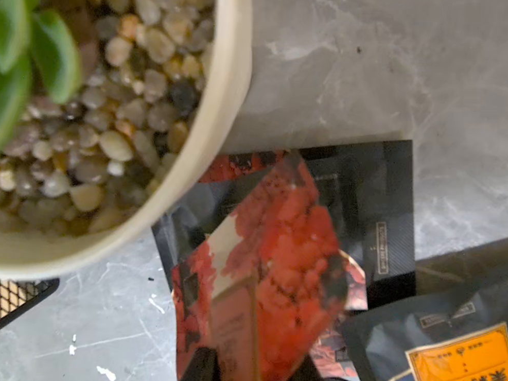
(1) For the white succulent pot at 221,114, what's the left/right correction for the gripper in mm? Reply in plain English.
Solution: Lining my fingers up with the white succulent pot at 221,114 takes a sideways move of 4 millimeters left.
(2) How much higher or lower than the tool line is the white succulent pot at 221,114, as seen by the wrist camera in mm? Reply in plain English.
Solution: Viewed through the wrist-mounted camera, the white succulent pot at 221,114 is displaced vertically from the gripper's boresight by 71 millimeters up.
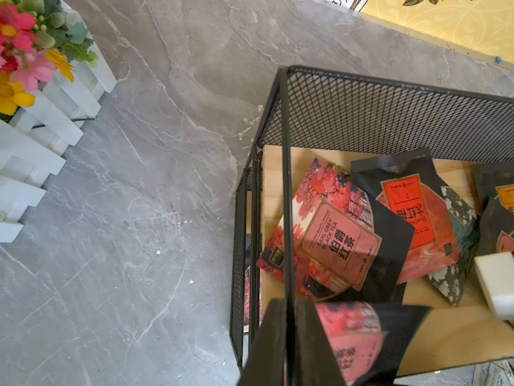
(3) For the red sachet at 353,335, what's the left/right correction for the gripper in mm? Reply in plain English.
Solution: Lining my fingers up with the red sachet at 353,335 takes a sideways move of 41 millimeters right.
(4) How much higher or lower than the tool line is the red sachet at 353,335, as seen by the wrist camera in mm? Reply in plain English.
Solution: Viewed through the wrist-mounted camera, the red sachet at 353,335 is displaced vertically from the gripper's boresight by 74 millimeters down.
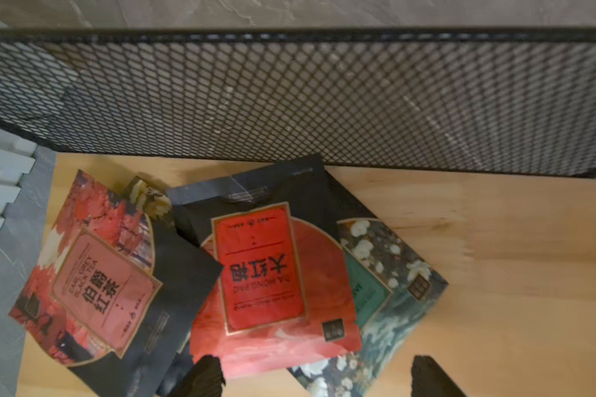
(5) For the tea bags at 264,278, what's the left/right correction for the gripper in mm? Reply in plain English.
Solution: Lining my fingers up with the tea bags takes a sideways move of 23 millimeters left.
